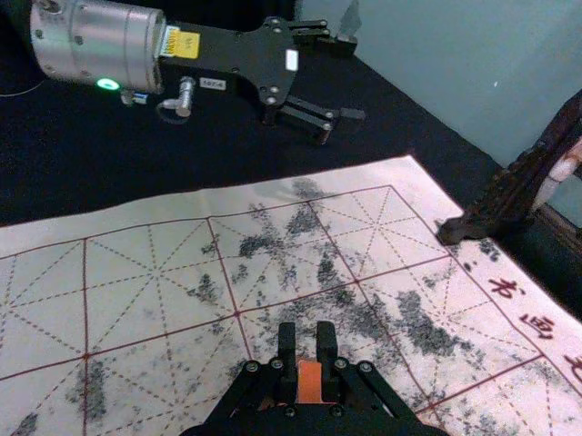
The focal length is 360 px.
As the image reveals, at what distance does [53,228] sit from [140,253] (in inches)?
3.13

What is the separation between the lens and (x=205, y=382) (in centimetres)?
21.9

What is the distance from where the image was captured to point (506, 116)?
0.41m

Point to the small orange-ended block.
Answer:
[309, 381]

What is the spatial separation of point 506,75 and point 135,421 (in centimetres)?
47.8

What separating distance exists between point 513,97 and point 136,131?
1.394 ft

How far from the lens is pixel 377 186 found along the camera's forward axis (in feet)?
1.23

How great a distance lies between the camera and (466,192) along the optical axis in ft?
1.25

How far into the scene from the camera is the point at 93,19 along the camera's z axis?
226 mm

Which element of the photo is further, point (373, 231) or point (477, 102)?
point (477, 102)

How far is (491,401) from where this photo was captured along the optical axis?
22.6 cm

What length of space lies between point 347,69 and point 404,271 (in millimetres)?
412

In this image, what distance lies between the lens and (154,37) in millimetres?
234

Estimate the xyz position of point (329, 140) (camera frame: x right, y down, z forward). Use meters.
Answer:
(0.049, -0.093, 0.429)

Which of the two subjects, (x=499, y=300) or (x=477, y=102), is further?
(x=477, y=102)

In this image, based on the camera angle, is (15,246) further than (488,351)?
Yes

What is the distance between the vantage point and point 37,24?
0.721 feet

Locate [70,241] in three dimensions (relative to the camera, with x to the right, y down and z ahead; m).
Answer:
(-0.175, 0.018, 0.284)
